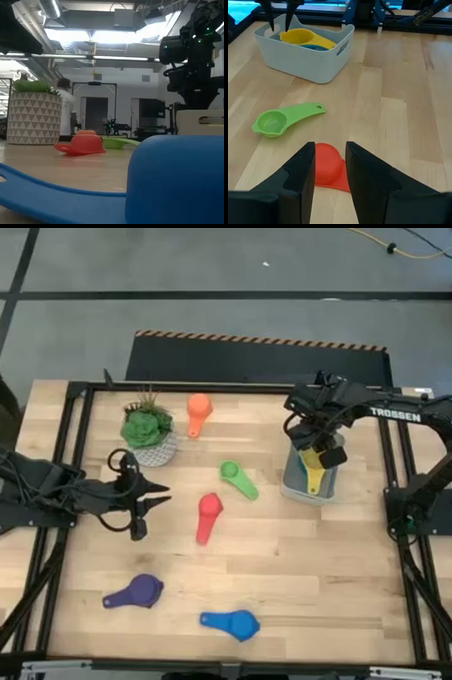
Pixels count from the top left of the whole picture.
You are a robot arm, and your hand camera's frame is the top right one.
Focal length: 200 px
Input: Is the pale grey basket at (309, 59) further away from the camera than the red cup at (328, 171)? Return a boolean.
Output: true
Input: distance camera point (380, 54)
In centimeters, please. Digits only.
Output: 52.5
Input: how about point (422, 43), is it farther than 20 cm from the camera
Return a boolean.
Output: true
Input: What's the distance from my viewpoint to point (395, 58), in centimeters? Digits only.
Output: 51.3
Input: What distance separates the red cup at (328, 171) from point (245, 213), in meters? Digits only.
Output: 0.241
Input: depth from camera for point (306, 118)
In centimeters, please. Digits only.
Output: 36.0
